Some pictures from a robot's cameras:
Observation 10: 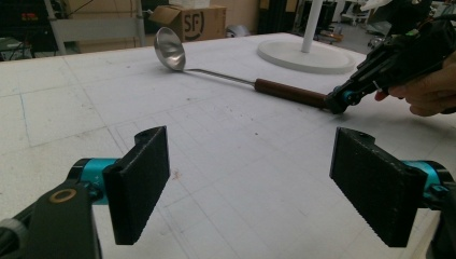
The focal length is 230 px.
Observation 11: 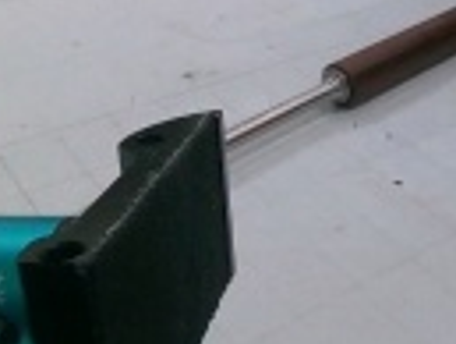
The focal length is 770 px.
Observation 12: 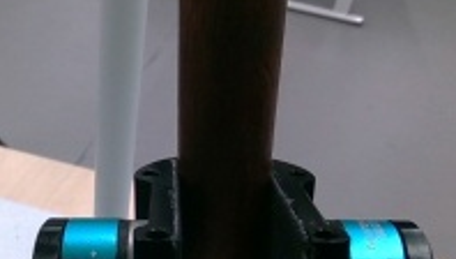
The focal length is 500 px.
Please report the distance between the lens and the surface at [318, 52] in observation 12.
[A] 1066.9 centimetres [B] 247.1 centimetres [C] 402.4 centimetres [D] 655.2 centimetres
B
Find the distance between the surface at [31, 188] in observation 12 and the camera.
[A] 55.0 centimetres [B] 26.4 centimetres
A
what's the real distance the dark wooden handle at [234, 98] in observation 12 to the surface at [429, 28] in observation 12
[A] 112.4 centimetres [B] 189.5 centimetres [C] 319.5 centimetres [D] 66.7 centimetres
C
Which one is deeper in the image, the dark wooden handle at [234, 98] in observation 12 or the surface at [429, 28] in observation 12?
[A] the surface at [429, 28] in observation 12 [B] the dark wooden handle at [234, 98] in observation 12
A
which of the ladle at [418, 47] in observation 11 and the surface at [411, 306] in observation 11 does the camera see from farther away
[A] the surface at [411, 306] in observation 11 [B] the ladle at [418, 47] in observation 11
B
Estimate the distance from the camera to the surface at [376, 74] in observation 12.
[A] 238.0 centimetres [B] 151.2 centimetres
A
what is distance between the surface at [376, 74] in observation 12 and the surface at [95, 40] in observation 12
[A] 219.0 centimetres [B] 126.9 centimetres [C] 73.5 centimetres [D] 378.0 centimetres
B
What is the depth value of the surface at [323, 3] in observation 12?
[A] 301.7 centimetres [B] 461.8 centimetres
A
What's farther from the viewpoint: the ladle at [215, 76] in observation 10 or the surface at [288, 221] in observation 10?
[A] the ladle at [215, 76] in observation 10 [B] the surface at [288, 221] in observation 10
A
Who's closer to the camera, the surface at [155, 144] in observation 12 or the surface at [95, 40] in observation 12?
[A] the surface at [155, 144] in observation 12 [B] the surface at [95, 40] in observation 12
A
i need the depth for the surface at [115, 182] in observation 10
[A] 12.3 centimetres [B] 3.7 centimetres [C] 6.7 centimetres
C
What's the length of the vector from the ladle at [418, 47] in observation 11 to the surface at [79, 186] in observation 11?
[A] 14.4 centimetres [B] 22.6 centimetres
A
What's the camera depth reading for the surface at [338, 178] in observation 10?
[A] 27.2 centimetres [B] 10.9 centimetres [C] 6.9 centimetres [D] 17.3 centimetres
B
